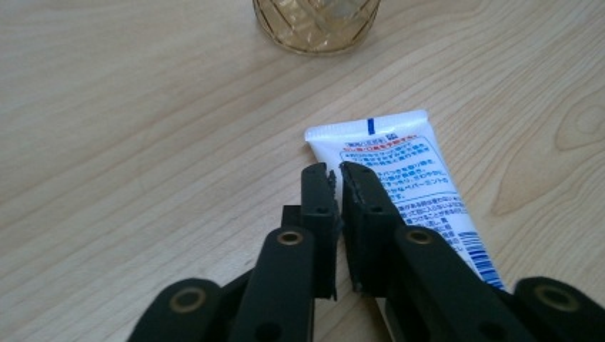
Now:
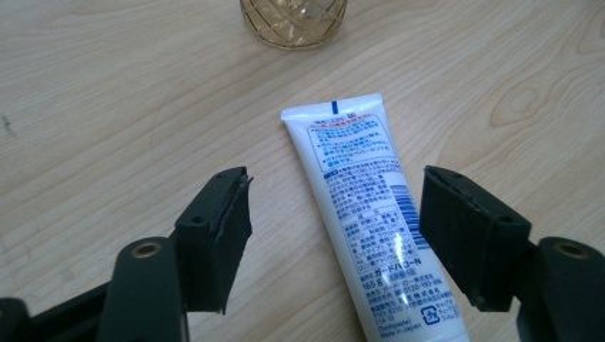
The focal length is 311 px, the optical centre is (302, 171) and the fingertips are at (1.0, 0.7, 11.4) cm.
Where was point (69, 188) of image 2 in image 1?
[29, 228]
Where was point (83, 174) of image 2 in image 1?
[49, 209]
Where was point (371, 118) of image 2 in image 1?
[419, 141]
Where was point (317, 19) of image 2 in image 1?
[348, 18]
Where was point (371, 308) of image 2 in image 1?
out of view
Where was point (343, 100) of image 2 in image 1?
[381, 117]
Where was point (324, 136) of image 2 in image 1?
[363, 163]
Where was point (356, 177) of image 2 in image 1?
[413, 220]
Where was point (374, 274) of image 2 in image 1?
out of view
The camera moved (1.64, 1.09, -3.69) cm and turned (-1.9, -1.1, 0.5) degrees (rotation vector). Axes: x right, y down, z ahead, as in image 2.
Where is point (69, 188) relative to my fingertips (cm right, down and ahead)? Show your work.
In image 1: (29, 228)
Lens distortion: small
Without the rotation = (29, 228) rotated by (1.9, 1.1, -0.5) degrees = (41, 219)
Parallax in y = 219 - 188 = 31 px
Pixels from centre = 219 - 171 = 48 px
Depth = (focal length * move down - pixels from centre * move ahead) / parallax = (311 * 1.09 - 48 * (-3.69)) / 31 = (338.99 - (-177.12)) / 31 = 516.11 / 31 = 16.6 cm
Right of the camera ≈ -12.6 cm
Down from the camera ≈ 0.9 cm
Offset = (right, down, depth) - fingertips = (-12.6, 0.9, 16.6) - (1.0, 0.7, 11.4) = (-13.6, 0.2, 5.2) cm
Would closing now pinch that exact spot? no
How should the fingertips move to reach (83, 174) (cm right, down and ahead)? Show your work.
In image 1: (49, 209)
Lens distortion: small
Without the rotation = (49, 209) rotated by (1.9, 1.1, -0.5) degrees = (60, 200)
Parallax in y = 200 - 174 = 26 px
Pixels from centre = 200 - 171 = 29 px
Depth = (focal length * move down - pixels from centre * move ahead) / parallax = (311 * 1.09 - 29 * (-3.69)) / 26 = (338.99 - (-107.01)) / 26 = 446 / 26 = 17.2 cm
Right of the camera ≈ -12.3 cm
Down from the camera ≈ 0.2 cm
Offset = (right, down, depth) - fingertips = (-12.3, 0.2, 17.2) - (1.0, 0.7, 11.4) = (-13.3, -0.5, 5.8) cm
Would closing now pinch that exact spot? no
